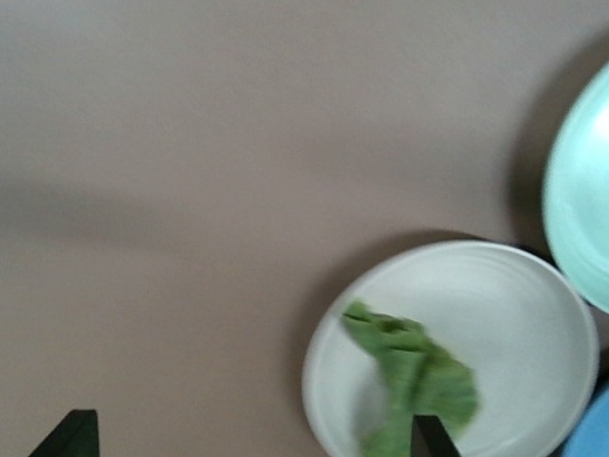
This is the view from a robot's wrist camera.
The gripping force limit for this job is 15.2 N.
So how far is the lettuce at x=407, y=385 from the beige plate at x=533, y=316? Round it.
10 cm

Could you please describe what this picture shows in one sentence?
A crumpled green leaf lies on a whitish plate on a plain brownish-grey surface, with a mint-green dish and part of a blue object at the right edge and dark gripper tips at the bottom.

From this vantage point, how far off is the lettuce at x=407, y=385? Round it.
36 cm

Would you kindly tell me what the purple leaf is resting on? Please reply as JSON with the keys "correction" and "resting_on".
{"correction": "The leaf is green, not purple.", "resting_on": "a whitish plate"}

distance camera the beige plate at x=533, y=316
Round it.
36 cm

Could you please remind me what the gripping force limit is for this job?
The gripping force limit is 15.2 N.

